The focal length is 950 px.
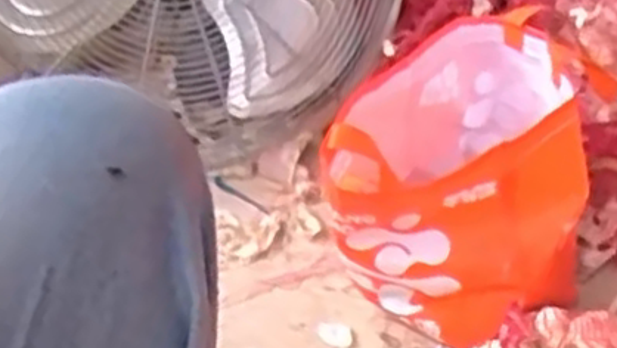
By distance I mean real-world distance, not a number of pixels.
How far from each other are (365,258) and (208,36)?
1.322 feet

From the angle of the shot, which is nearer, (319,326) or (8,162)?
(8,162)

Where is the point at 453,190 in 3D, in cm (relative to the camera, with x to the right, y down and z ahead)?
(12.2, 1.4, 79.3)

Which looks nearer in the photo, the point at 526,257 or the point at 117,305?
the point at 117,305

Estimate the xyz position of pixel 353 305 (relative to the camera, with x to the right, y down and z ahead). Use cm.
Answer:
(4.6, 13.6, 97.4)

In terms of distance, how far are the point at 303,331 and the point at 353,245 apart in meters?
0.135

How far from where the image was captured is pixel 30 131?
0.386m

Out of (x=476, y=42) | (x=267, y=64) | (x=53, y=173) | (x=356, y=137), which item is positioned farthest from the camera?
(x=267, y=64)

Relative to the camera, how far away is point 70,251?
37.2 cm

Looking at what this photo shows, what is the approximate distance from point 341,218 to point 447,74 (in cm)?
21.6

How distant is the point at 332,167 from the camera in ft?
2.639

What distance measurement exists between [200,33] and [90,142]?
2.552 feet

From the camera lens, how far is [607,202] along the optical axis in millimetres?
991

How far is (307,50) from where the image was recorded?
3.704 feet

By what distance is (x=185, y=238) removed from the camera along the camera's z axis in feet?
1.320

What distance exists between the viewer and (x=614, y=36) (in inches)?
41.76

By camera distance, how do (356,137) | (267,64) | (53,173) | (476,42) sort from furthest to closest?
(267,64)
(476,42)
(356,137)
(53,173)

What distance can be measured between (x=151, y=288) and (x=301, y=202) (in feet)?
2.397

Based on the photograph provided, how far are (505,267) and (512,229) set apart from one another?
3.7 cm

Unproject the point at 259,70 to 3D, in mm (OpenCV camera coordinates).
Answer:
(-59, -125, 1157)

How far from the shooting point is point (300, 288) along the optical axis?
1.010 metres

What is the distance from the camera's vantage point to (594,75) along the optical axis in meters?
0.888

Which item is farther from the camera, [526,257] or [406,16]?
[406,16]
